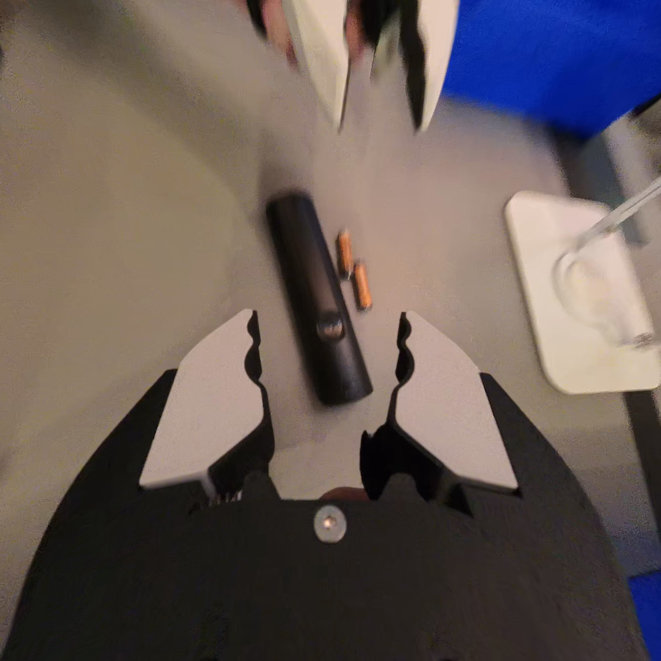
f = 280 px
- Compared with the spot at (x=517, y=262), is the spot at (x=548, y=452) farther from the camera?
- No.
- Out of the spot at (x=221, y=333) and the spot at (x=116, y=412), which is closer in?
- The spot at (x=221, y=333).
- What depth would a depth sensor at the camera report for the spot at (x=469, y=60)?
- Roughly 30.2 centimetres.
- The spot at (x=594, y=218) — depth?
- Roughly 34.4 centimetres.
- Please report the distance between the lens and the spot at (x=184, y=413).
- Roughly 7.4 centimetres.
